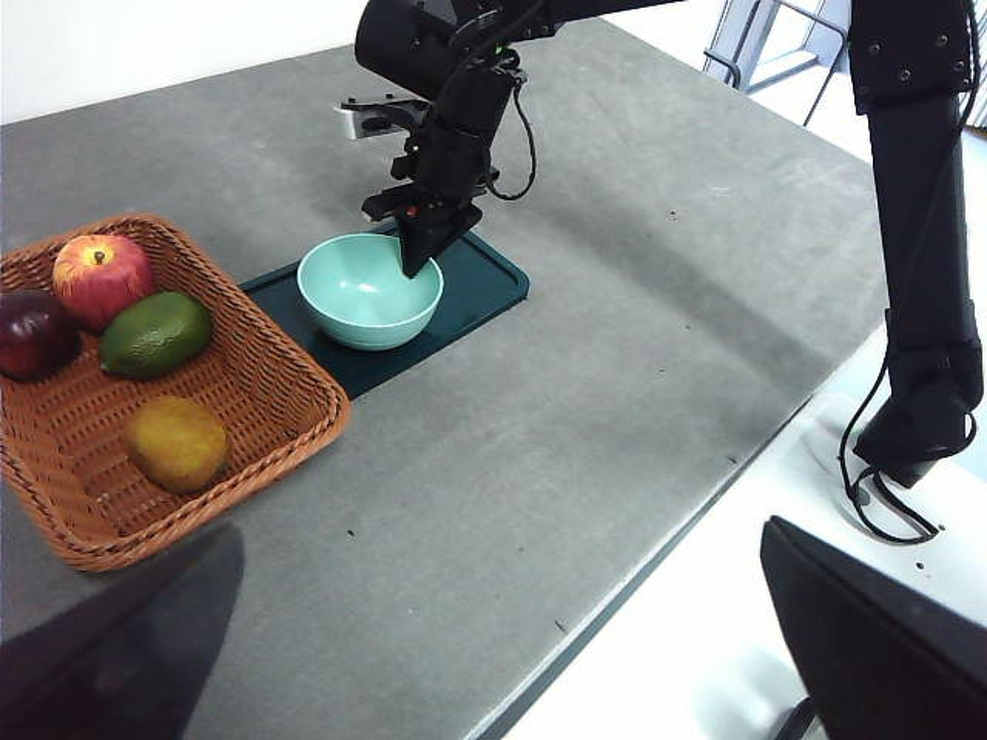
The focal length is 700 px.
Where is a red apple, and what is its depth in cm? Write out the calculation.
Location: (101, 278)
Opposite edges: (75, 237), (124, 307)
Size in pixels = sqrt((124 - 75)^2 + (307 - 237)^2) = 85 px
True size ≈ 6.7 cm
Depth = focal length * true size / size in pixels = 700 * 6.7 / 85 = 55.2 cm
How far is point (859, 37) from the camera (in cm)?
46.3
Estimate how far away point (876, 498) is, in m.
0.586
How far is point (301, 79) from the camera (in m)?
0.919
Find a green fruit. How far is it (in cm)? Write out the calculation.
Location: (156, 330)
Opposite edges: (134, 305), (173, 370)
Size in pixels = sqrt((173 - 134)^2 + (370 - 305)^2) = 76 px
True size ≈ 5.5 cm
Depth = focal length * true size / size in pixels = 700 * 5.5 / 76 = 50.7 cm
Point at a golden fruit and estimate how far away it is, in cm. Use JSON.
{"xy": [178, 440], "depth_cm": 46.2}
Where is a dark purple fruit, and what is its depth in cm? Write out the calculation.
Location: (31, 330)
Opposite edges: (40, 290), (40, 378)
Size in pixels = 378 - 290 = 88 px
True size ≈ 6.4 cm
Depth = focal length * true size / size in pixels = 700 * 6.4 / 88 = 50.9 cm
